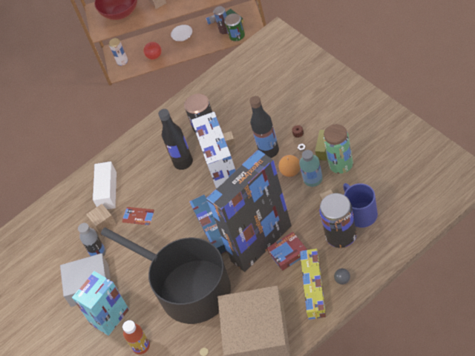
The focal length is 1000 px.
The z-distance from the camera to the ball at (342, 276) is 8.4 ft.
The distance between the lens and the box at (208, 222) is 9.0 ft.
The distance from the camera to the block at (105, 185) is 9.4 ft.
